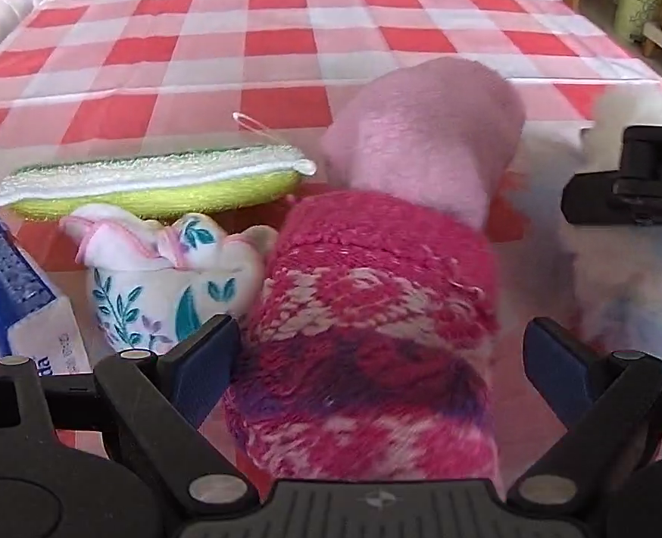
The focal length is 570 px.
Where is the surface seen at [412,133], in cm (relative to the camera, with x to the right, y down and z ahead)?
(2.6, -4.3, 17.6)

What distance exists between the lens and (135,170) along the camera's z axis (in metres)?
0.191

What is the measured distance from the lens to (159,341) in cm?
16.2

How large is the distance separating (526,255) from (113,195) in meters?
0.170

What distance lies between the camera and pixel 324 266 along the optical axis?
0.146m

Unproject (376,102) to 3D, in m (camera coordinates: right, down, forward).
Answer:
(0.015, -0.057, 0.187)

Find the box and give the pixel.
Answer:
(13, 292)

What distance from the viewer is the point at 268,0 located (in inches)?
18.62

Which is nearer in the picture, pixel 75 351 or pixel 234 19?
pixel 75 351

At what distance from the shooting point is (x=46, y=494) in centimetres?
6.0

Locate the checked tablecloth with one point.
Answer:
(282, 12)

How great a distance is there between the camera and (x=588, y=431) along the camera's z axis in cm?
7.0

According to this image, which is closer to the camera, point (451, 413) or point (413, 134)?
point (451, 413)

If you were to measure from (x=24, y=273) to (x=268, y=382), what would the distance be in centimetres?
8.8

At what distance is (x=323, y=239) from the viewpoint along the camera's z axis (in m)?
0.154

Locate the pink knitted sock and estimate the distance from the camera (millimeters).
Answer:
[369, 315], 135 millimeters

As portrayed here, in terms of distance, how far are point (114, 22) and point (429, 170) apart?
393 mm

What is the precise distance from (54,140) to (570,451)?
31.8 cm

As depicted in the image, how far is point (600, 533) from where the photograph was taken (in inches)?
2.10

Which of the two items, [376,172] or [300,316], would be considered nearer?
[300,316]
